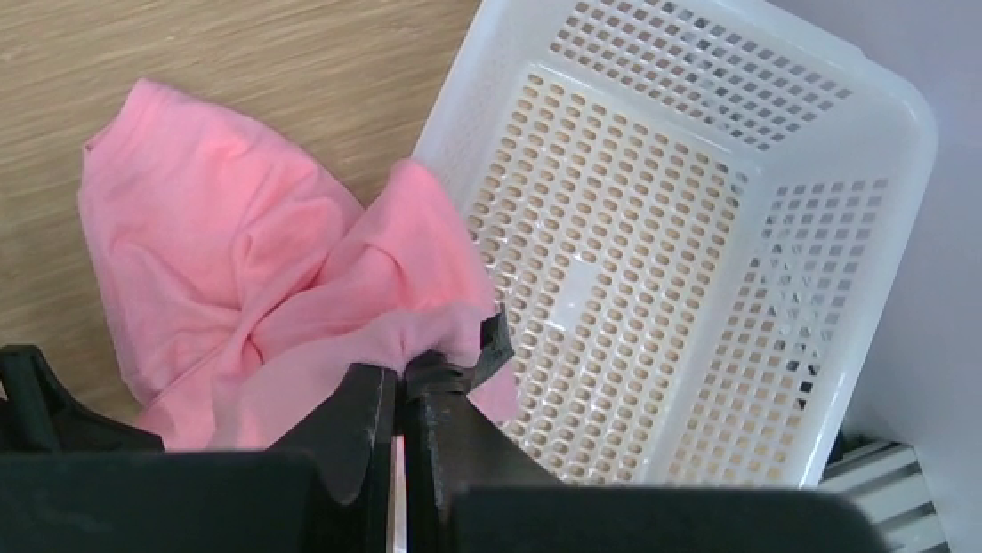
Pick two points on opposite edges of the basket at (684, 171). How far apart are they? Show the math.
Actual span: about 26.5 cm
Edges: (418, 144), (879, 312)
Apparent span = sqrt((879 - 418)^2 + (312 - 144)^2) = 491 px
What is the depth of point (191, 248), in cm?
44.1
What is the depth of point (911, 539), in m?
0.483
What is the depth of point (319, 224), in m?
0.419
